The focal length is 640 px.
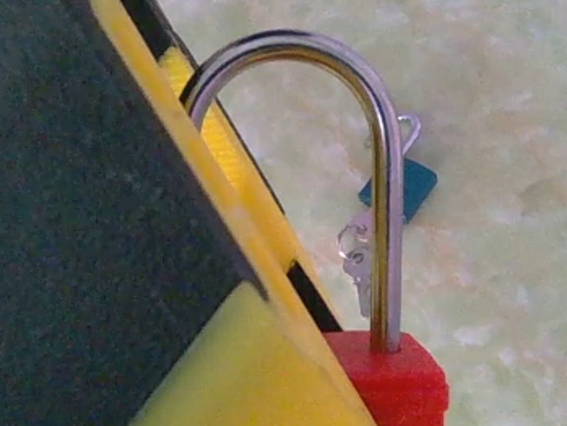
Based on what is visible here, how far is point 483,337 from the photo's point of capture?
9.51 inches

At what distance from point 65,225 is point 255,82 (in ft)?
0.97

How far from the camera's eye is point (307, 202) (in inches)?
11.39

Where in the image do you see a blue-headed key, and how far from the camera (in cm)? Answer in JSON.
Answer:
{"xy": [418, 184], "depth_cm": 27.0}

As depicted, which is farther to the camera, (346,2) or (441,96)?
(346,2)

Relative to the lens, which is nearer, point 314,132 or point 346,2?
point 314,132

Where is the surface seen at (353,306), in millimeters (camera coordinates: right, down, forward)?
(29, 39, 261)

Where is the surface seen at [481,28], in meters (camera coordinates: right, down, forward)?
(0.096, -0.089, 0.309)

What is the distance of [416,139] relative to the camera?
290 millimetres

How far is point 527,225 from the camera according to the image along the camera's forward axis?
10.14 inches

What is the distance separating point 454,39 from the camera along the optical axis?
31.0cm

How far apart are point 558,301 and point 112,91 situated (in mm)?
233

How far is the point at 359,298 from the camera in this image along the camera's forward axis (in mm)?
261

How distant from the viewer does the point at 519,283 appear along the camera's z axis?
24.7cm

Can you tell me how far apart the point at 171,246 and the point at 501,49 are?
290 millimetres

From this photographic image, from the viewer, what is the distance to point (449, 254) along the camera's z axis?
0.26 metres

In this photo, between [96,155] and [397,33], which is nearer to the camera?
[96,155]

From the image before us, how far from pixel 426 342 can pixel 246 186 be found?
164 millimetres
